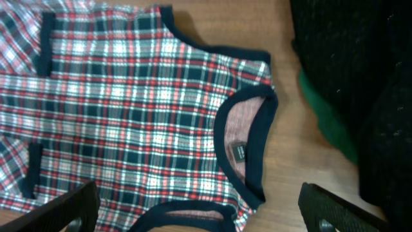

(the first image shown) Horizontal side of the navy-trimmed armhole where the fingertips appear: right
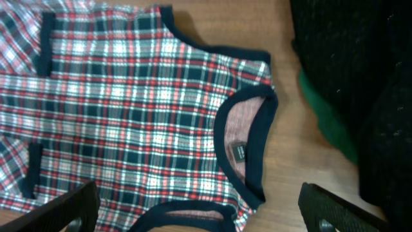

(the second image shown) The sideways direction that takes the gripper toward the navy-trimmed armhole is left.
